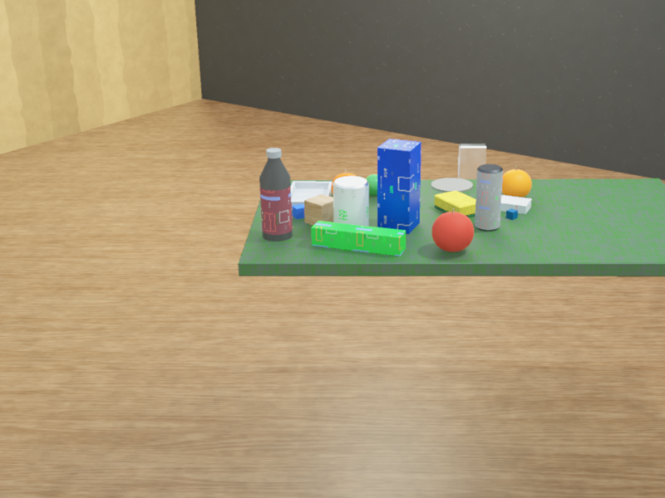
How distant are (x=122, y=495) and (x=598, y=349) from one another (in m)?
1.47

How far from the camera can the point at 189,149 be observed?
4856 millimetres

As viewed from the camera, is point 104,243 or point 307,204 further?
point 104,243

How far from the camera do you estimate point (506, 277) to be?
128.76 inches

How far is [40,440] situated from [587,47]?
10.089 feet

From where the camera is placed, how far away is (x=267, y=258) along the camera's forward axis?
1804 millimetres

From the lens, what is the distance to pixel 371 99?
511.7 centimetres

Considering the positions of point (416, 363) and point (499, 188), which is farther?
point (416, 363)

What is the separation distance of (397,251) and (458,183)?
46.3 cm

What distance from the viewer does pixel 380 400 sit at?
99.62 inches

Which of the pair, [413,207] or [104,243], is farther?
[104,243]

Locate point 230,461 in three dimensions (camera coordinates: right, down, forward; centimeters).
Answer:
(-25.5, 53.4, 228.0)

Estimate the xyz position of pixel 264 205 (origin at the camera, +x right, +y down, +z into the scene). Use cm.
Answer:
(-13.9, -8.9, 186.4)

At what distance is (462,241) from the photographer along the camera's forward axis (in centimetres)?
177.9

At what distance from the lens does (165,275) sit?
10.981ft

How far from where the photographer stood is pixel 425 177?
4350 millimetres

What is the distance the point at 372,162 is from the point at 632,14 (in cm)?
139.4
